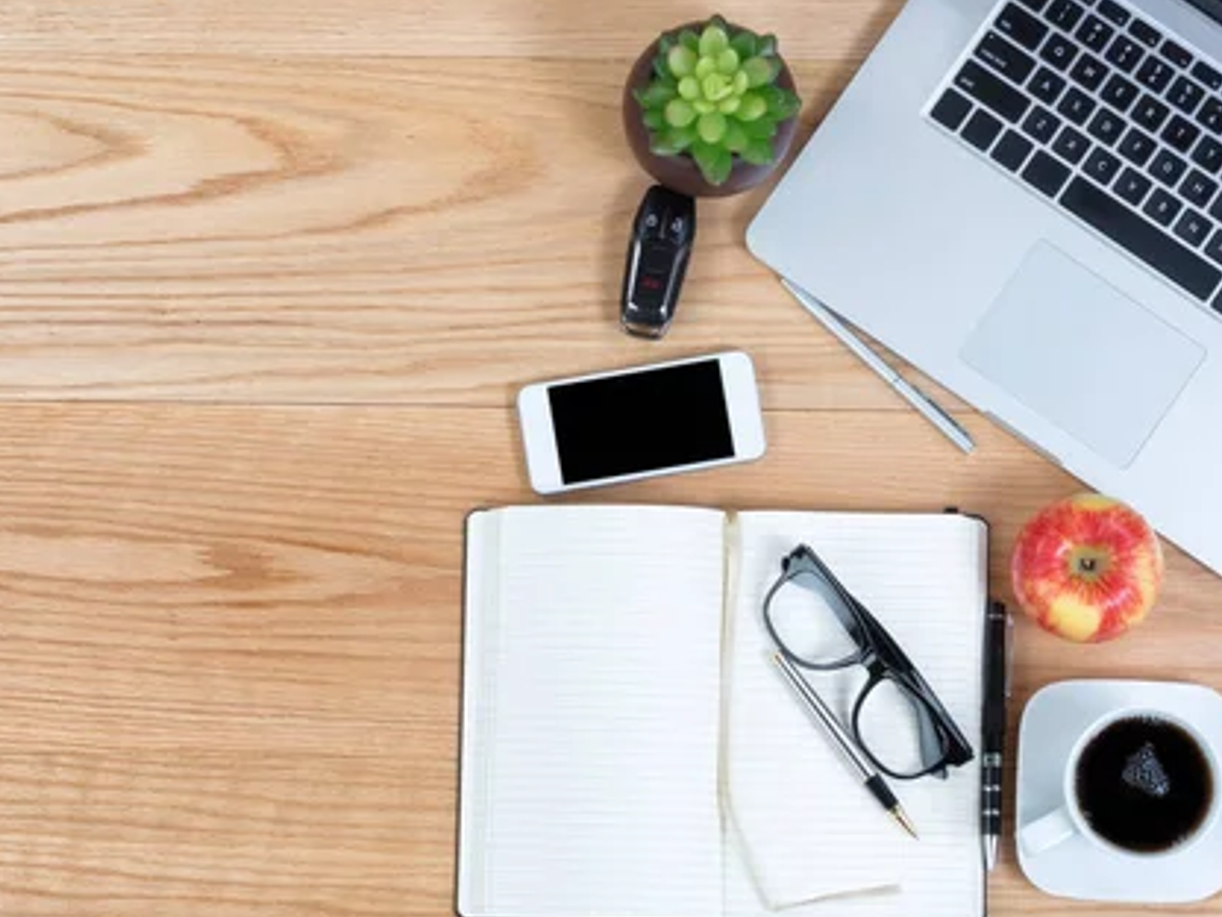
(1) Does the black pen seen at 994,721 measure less than 0.08 feet from side to side? Write 1 for yes and 0 for no.
Solution: 1
(2) I'd like the real length of the eyeglasses, please.
Solution: 0.5 feet
(3) How broad is the white smartphone?
Solution: 0.2 feet
(4) Please, the length of the black pen seen at 994,721?
Solution: 0.4 feet
